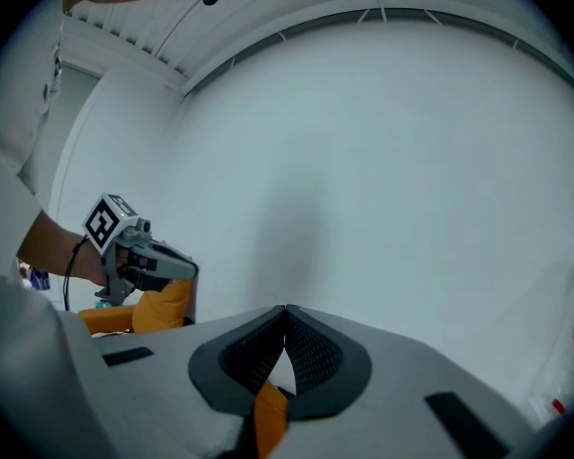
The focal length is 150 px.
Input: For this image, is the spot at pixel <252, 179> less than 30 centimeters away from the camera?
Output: No.
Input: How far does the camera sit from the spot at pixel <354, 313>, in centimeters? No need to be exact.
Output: 37 centimeters.
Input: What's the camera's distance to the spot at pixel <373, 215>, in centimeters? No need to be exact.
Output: 39 centimeters.
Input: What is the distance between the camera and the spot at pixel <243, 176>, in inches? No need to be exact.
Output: 26 inches.
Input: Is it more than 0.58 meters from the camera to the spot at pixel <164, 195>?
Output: Yes.
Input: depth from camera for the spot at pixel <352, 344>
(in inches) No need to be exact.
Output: 2 inches.
